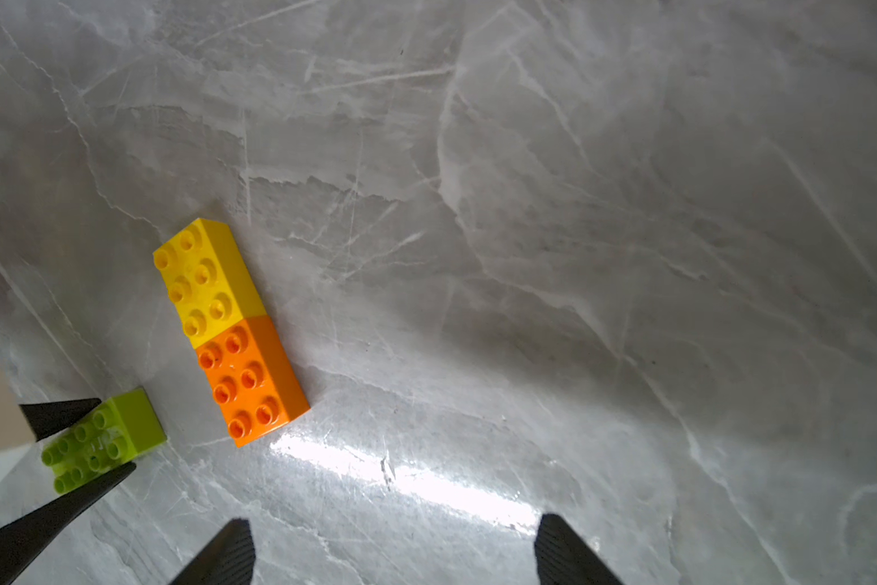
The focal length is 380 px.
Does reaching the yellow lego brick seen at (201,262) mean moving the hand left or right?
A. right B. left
B. left

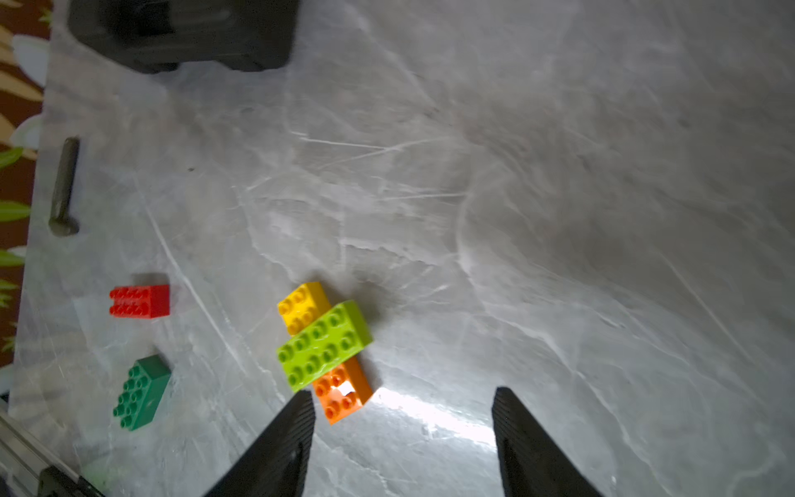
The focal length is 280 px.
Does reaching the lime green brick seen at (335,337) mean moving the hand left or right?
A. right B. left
B. left

